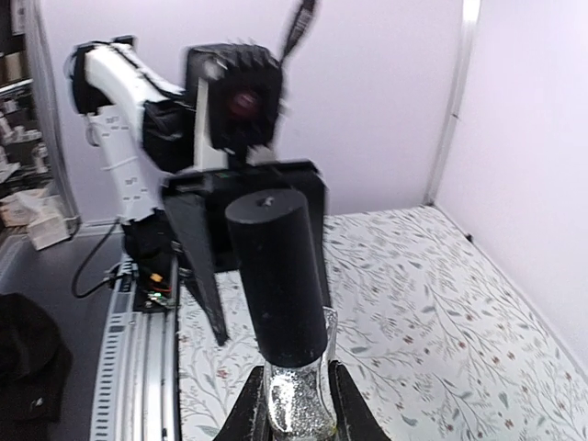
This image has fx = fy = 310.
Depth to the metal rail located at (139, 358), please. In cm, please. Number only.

42.0

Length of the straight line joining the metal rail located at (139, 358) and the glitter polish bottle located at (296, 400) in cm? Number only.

46.9

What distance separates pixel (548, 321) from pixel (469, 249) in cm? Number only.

27.6

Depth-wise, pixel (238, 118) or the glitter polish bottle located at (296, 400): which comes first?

glitter polish bottle located at (296, 400)

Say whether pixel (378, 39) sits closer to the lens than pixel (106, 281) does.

no

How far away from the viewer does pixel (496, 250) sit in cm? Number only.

67.1

